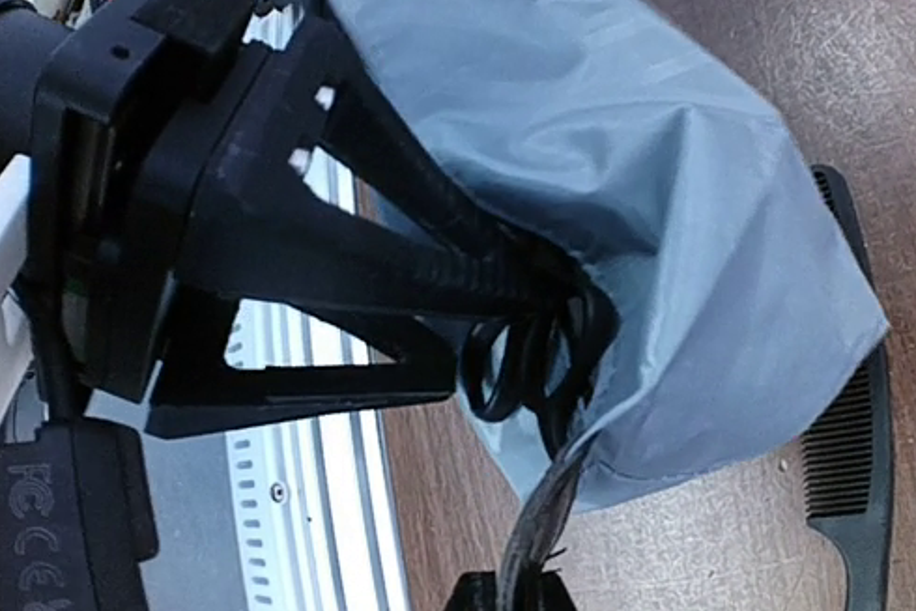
Input: If I tell someone standing where the camera is to look right of the black comb at x=849, y=441 to find the grey pouch at x=574, y=113, is that correct advice?
1. no
2. yes
Output: 1. no
Input: Scanning the camera image from right to left, does the black comb at x=849, y=441 show up later than the gripper?
1. yes
2. no
Output: 2. no
Input: If a gradient fades the image to black at its bottom edge, which of the grey pouch at x=574, y=113 or the black comb at x=849, y=441 would be dimmed more?
1. the grey pouch
2. the black comb
Output: 2. the black comb
